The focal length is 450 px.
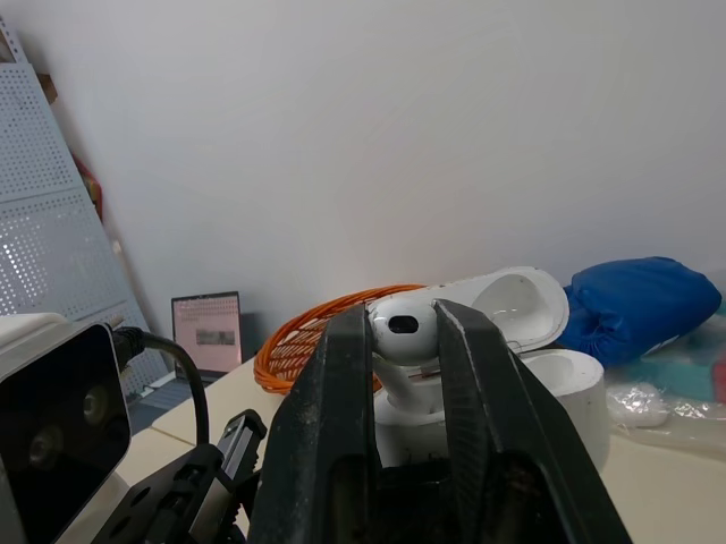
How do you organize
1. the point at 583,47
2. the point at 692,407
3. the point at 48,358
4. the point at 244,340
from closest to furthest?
the point at 48,358
the point at 692,407
the point at 583,47
the point at 244,340

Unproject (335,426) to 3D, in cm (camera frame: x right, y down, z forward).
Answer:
(-0.4, 2.2, 6.1)

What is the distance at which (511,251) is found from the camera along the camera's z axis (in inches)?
25.42

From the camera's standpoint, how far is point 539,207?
1.980 feet

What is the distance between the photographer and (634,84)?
1.637 feet

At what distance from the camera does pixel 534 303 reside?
11.9 cm

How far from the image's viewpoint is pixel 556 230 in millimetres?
600

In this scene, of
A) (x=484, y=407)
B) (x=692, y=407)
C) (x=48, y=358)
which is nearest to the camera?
(x=484, y=407)

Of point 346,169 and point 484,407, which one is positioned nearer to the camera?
point 484,407

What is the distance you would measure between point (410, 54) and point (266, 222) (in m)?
0.45

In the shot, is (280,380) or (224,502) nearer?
(224,502)

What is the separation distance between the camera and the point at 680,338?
1.500 ft

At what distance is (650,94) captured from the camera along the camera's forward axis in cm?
49.3

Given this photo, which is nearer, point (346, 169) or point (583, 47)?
point (583, 47)

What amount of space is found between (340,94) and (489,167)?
27.9 cm

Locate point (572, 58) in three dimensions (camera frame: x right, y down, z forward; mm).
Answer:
(251, -255, 526)

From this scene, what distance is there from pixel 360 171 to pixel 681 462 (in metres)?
0.58

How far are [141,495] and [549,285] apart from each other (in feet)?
0.42

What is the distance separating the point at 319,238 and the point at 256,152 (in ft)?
0.70

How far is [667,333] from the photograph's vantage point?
439 millimetres

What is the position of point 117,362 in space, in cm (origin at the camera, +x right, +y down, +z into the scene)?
(-7.9, 2.9, 14.1)

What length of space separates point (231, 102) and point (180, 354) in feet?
2.62

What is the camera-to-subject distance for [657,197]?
20.44 inches
